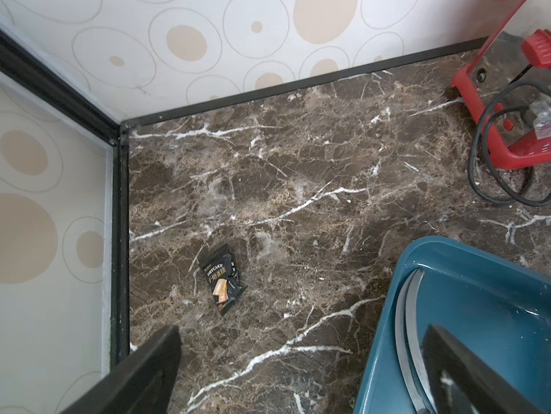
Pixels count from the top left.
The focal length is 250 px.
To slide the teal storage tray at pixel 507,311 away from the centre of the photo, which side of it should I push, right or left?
left

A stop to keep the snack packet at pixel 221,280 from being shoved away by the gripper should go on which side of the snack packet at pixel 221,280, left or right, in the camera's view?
left

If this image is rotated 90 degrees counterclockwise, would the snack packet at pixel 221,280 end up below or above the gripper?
below

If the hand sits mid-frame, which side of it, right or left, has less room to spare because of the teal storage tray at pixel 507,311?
right

